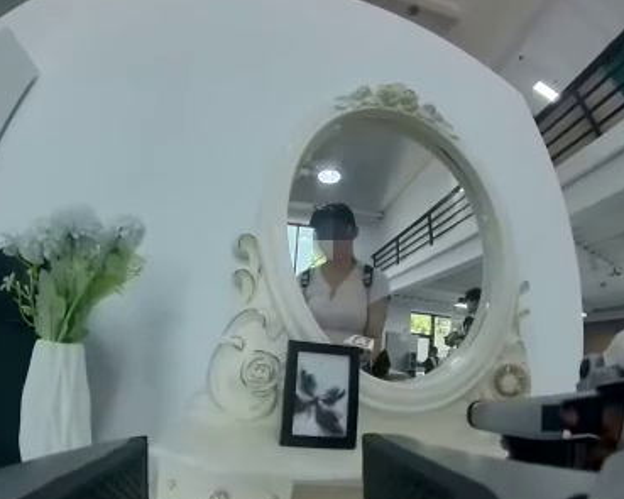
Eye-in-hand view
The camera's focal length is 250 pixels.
How far does point (229, 383) sit from the small drawer near (217, 498) (inches)?
The direct distance between the small drawer near (217, 498) and point (229, 383) works out to 6.7 inches.

Measure how far point (78, 349) and point (224, 114) are from each other. (Unit: inches)
Taking depth into account, point (78, 349) and point (224, 114) are 22.6 inches apart.

Give me the depth of the small drawer near (217, 498). (Unit: inches)
Seen from the camera, the small drawer near (217, 498) lies at a depth of 7.5 inches.

